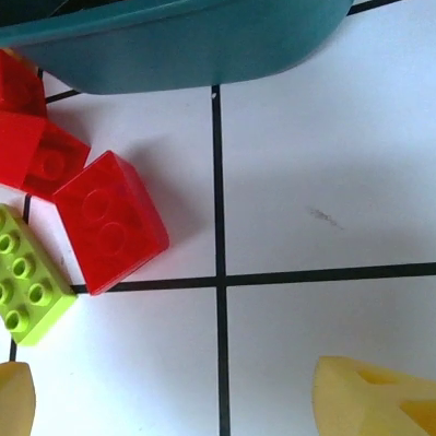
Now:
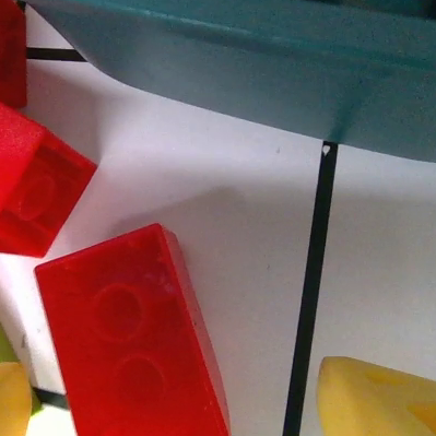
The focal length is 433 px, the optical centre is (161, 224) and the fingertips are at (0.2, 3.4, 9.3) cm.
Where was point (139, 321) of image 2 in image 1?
[108, 205]
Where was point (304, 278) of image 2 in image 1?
[213, 169]
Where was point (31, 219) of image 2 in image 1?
[53, 179]
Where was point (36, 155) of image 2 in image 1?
[44, 135]
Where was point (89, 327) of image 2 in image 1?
[83, 217]
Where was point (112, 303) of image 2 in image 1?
[93, 201]
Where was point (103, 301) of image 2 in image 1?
[88, 201]
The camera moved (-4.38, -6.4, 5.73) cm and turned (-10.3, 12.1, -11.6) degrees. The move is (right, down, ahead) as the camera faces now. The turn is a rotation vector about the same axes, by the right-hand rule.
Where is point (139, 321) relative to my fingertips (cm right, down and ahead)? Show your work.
Match in image 1: (108, 205)
Lens distortion: small
Corrected for the turn = (108, 205) rotated by (10.3, -12.1, 11.6) degrees = (22, 102)
Parallax in y = 102 - 321 = -219 px
Pixels from centre = 102 - 224 = -122 px
Depth = (focal length * move down - pixels from centre * move ahead) / parallax = (433 * (-6.4) - (-122) * 5.73) / (-219) = (-2771.2 - (-699.06)) / (-219) = -2072.14 / (-219) = 9.5 cm
Right of the camera = (x - centre x) * depth / focal length = (139 - 161) * 9.5 / 433 = -0.5 cm
Down from the camera = (y - centre y) * depth / focal length = (321 - 224) * 9.5 / 433 = 2.1 cm
From the fingertips = (right, down, depth) - fingertips = (-0.5, 2.1, 9.5) - (0.2, 3.4, 9.3) = (-0.7, -1.3, 0.2) cm
Would the fingertips close on that exact spot? maybe
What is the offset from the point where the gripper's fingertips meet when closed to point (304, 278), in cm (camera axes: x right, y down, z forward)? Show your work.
Match in image 1: (213, 169)
Lens distortion: small
Corrected for the turn = (213, 169) rotated by (10.3, -12.1, 11.6) degrees = (140, 91)
Parallax in y = 91 - 278 = -187 px
Pixels from centre = 91 - 224 = -133 px
Depth = (focal length * move down - pixels from centre * move ahead) / parallax = (433 * (-6.4) - (-133) * 5.73) / (-187) = (-2771.2 - (-762.09)) / (-187) = -2009.11 / (-187) = 10.7 cm
Right of the camera = (x - centre x) * depth / focal length = (304 - 161) * 10.7 / 433 = 3.5 cm
Down from the camera = (y - centre y) * depth / focal length = (278 - 224) * 10.7 / 433 = 1.3 cm
From the fingertips = (right, down, depth) - fingertips = (3.5, 1.3, 10.7) - (0.2, 3.4, 9.3) = (3.3, -2.1, 1.4) cm
Would the fingertips close on that exact spot? no
